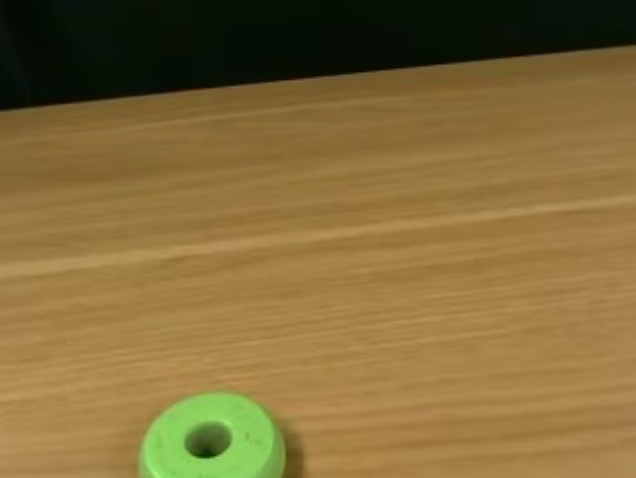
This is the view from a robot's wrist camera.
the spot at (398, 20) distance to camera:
716 millimetres.
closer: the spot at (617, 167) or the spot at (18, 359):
The spot at (18, 359).
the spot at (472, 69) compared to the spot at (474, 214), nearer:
The spot at (474, 214).
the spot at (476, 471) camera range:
289 millimetres.
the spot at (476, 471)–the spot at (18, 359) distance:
208 millimetres.
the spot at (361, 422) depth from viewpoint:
311 millimetres.
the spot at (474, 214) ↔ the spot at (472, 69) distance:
222 millimetres.
